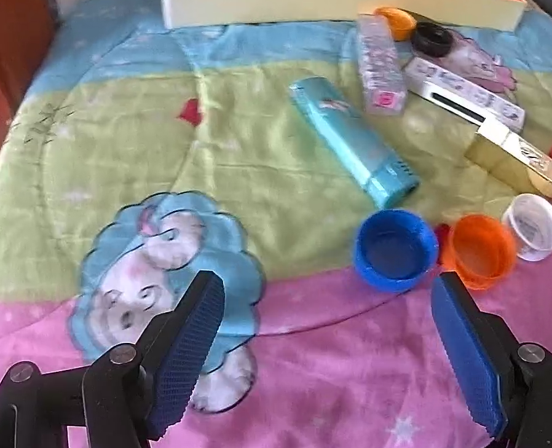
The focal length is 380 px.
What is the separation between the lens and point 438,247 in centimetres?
14.4

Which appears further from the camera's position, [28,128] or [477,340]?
[28,128]

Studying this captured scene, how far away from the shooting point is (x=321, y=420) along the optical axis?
4.27 inches

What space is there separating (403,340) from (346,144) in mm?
87

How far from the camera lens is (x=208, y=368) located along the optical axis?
11.7cm

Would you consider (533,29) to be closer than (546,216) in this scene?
No

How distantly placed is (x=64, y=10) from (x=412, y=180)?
29.1cm

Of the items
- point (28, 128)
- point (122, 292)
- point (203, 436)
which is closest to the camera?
point (203, 436)

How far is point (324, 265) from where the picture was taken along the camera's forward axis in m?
0.141

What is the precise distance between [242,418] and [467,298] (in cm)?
7.7

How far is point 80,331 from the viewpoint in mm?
120

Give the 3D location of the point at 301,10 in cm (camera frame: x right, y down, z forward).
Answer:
(1.4, -14.5, 23.0)

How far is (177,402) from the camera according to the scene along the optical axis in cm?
8.2

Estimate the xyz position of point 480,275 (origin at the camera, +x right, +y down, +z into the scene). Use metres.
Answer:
(0.079, 0.022, 0.132)

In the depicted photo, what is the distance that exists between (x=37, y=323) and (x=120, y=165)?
0.259 feet

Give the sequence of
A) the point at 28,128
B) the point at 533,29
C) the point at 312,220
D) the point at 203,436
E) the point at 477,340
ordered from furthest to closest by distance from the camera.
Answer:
the point at 533,29, the point at 28,128, the point at 312,220, the point at 203,436, the point at 477,340

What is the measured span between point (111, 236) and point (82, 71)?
0.124 m

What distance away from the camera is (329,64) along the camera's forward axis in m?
0.209

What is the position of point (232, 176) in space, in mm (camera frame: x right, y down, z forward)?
(-19, -20, 161)

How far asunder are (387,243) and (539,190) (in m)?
0.090

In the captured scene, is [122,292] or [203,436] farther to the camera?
[122,292]

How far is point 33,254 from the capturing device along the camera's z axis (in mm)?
135

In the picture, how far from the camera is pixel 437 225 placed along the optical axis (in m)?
0.150
